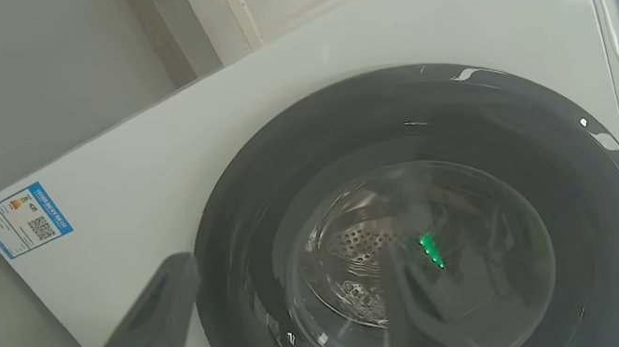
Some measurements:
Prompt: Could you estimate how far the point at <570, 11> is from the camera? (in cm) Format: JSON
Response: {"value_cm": 41.0}

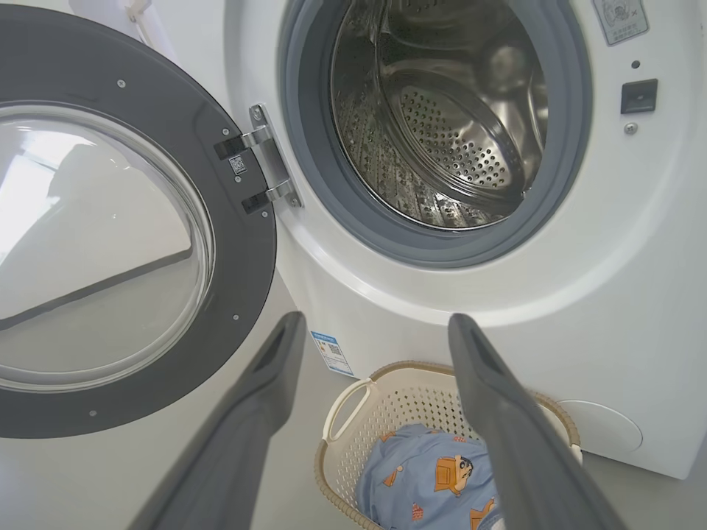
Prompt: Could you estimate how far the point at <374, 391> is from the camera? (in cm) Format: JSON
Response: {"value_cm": 53.6}

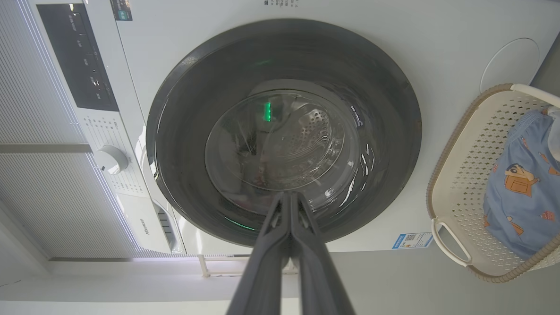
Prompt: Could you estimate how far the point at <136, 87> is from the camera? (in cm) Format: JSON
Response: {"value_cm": 37.3}

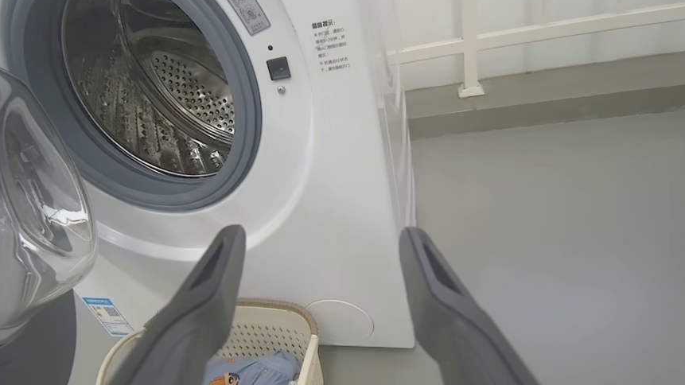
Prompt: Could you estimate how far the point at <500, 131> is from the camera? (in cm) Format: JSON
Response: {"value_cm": 117.5}

